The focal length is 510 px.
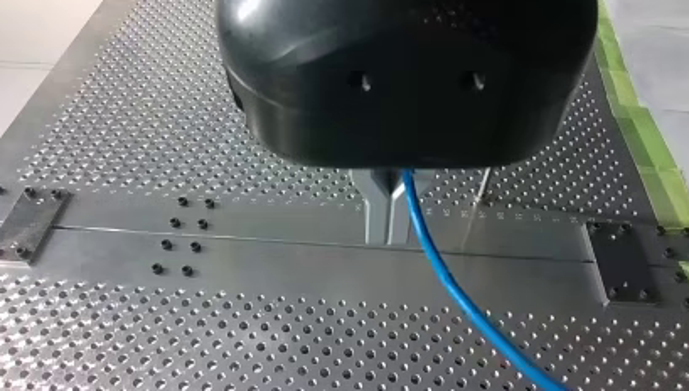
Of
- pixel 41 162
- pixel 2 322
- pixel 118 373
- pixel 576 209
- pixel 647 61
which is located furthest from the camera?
pixel 647 61

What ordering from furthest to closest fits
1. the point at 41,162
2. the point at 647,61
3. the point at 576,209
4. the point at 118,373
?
1. the point at 647,61
2. the point at 41,162
3. the point at 576,209
4. the point at 118,373

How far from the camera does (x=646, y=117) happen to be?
2.254 ft

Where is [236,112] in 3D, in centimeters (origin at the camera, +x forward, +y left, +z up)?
(69.1, 14.4, 11.2)

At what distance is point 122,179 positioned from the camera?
23.72 inches

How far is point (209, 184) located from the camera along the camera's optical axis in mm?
599

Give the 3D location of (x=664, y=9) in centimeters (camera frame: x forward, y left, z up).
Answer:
(89.2, -55.6, 32.4)

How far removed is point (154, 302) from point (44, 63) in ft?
5.660

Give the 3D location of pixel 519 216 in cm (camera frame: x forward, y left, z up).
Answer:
(57.1, -19.6, -2.4)

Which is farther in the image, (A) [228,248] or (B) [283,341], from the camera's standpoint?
(A) [228,248]

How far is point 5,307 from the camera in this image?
0.489 meters

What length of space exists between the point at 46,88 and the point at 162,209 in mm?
302

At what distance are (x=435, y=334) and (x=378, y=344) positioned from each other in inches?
2.16

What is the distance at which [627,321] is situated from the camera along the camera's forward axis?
48.5 centimetres

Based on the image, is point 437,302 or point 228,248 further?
point 228,248

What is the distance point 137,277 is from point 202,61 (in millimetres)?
374

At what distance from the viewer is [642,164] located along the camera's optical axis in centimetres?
62.6

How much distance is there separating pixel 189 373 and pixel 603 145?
551 mm

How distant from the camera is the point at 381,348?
464 mm

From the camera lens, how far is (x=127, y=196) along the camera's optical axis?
585mm

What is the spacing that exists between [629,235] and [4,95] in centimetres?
196.2

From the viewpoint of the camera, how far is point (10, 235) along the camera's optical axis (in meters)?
0.540
